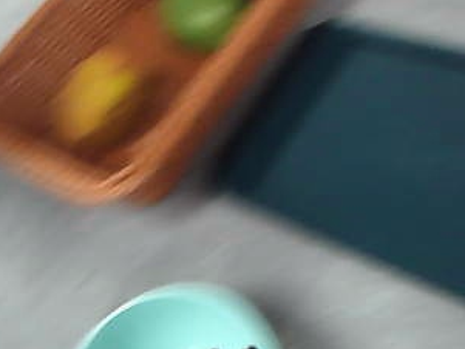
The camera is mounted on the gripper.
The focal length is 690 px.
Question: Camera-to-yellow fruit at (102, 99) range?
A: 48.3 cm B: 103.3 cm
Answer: A

